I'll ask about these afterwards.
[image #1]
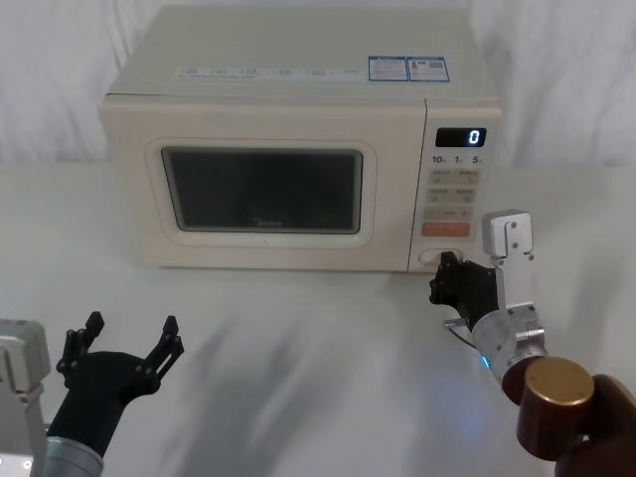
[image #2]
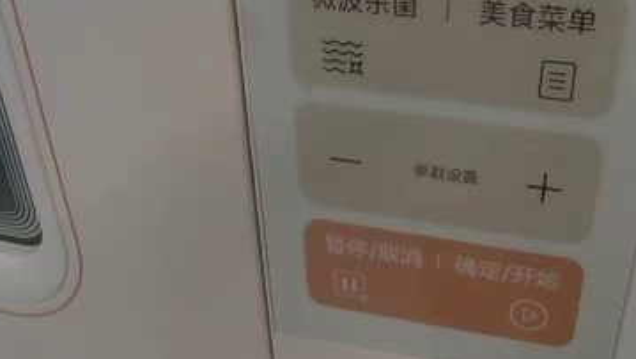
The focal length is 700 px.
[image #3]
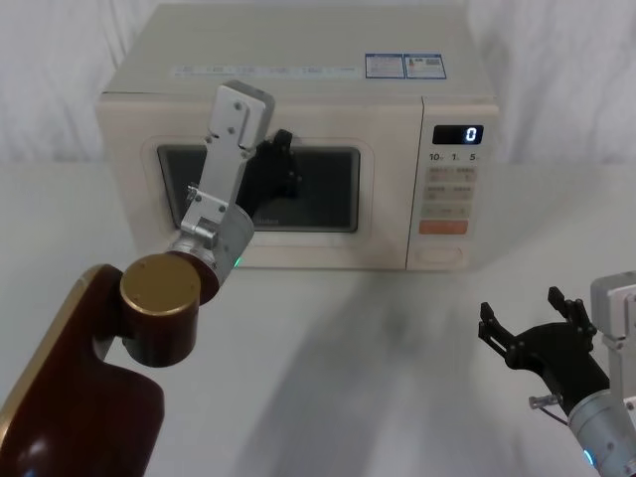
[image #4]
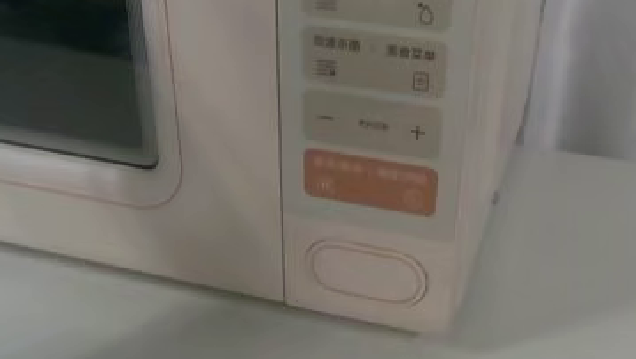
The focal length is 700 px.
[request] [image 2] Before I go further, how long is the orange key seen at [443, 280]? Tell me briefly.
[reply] About 59 mm, I think.
